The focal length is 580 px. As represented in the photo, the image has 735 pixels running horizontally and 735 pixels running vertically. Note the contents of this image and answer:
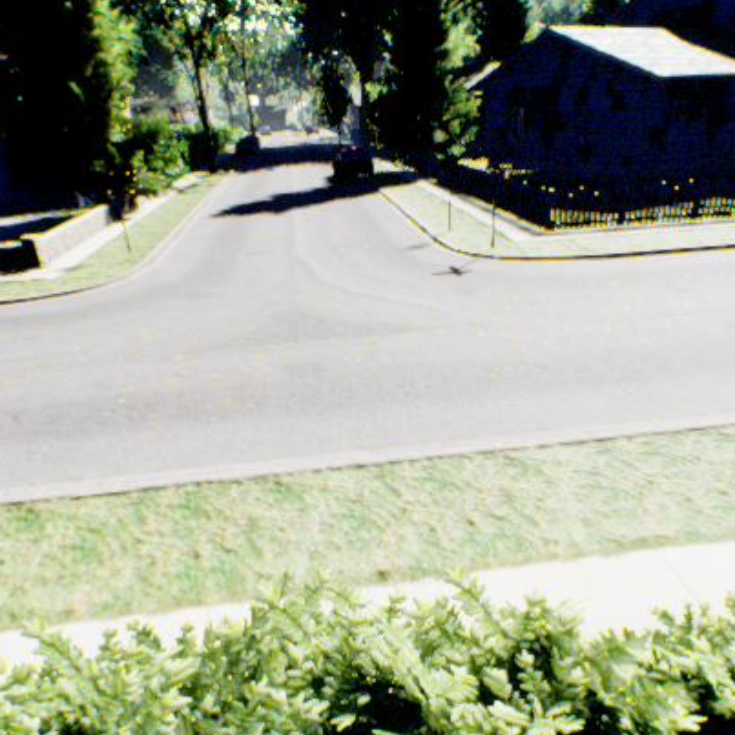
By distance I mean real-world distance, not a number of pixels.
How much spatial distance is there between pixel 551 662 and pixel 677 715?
61 cm

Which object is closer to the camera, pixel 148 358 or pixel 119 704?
pixel 119 704

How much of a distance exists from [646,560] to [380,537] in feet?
7.94

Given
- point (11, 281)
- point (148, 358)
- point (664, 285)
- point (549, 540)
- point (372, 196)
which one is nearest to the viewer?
point (549, 540)

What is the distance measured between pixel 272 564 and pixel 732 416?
6236 mm

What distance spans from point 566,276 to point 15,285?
1414 centimetres

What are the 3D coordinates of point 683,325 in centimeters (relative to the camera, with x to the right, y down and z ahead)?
(579, -74, 1072)

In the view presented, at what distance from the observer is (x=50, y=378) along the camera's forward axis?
32.6 ft

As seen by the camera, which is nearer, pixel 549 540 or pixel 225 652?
pixel 225 652

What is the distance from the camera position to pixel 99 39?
941 inches

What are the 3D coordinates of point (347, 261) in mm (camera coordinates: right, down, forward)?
(-556, -2920, 16671)

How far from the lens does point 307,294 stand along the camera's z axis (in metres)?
13.8

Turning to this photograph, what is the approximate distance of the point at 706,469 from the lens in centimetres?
631

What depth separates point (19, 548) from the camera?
5.70 metres

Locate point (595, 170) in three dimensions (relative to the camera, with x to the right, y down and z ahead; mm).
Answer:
(10567, -9023, 27629)

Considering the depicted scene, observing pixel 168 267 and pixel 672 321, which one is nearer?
pixel 672 321

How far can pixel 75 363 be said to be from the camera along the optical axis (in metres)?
10.5

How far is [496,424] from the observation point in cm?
773

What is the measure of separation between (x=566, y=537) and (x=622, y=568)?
57cm

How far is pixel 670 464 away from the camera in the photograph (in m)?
6.45

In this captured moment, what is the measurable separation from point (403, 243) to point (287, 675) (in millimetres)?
16708

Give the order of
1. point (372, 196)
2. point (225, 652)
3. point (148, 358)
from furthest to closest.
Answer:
point (372, 196), point (148, 358), point (225, 652)

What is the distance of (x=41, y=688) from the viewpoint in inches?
114
